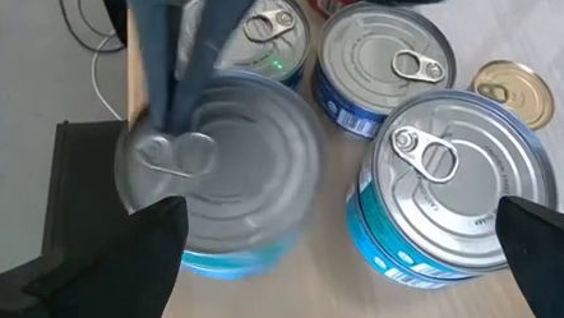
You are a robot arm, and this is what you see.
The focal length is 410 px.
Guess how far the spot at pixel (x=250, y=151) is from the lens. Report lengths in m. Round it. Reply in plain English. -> Depth: 0.19 metres.
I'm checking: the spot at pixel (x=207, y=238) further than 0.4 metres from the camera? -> no
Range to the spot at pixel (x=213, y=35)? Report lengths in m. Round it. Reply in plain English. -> Approximately 0.16 metres.
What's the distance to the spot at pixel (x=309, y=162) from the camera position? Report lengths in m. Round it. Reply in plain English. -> Depth: 0.19 metres.
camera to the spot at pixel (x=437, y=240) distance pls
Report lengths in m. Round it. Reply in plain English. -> Close to 0.17 metres.
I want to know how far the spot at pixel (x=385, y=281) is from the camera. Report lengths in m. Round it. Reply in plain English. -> The spot at pixel (x=385, y=281) sits about 0.22 metres away.
